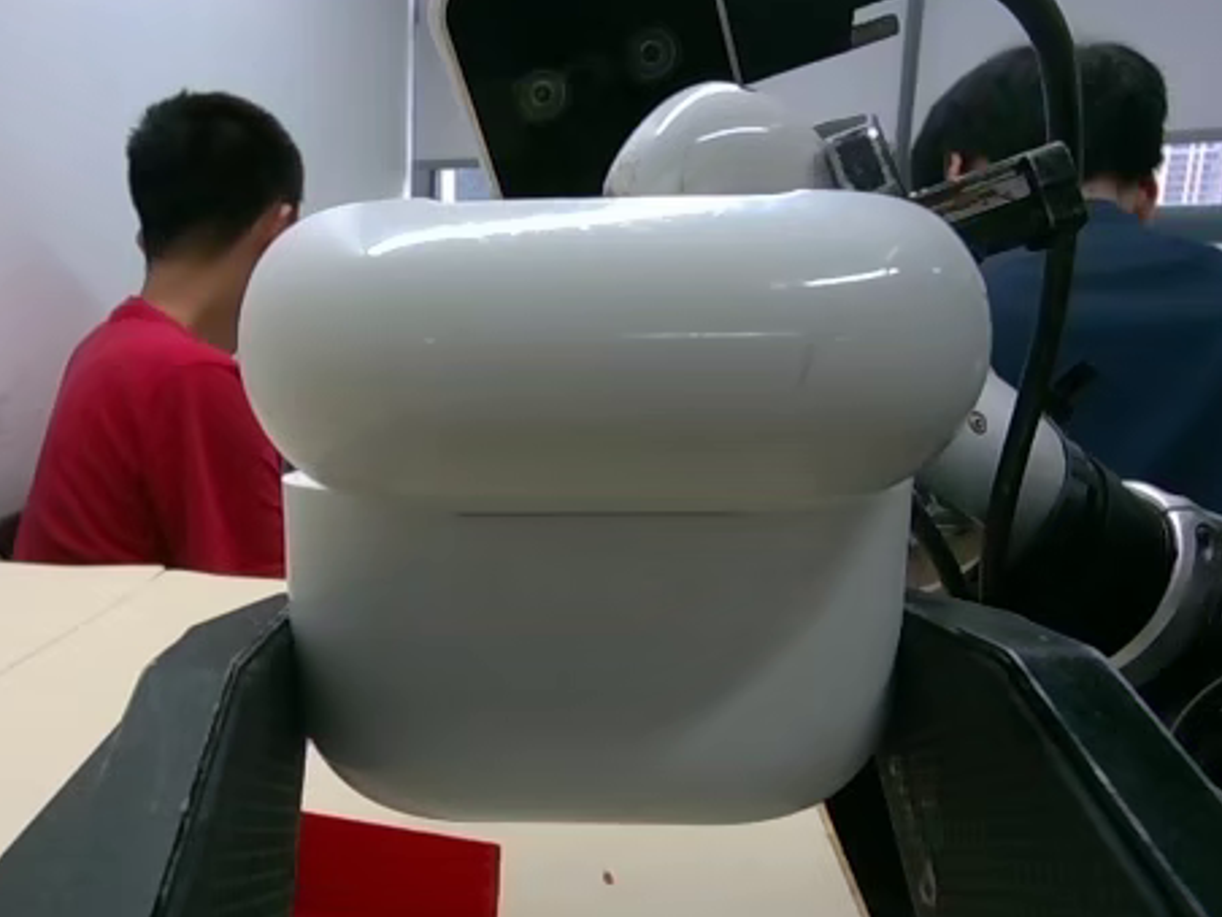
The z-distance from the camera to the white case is 0.085 m.
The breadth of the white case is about 0.050 m.
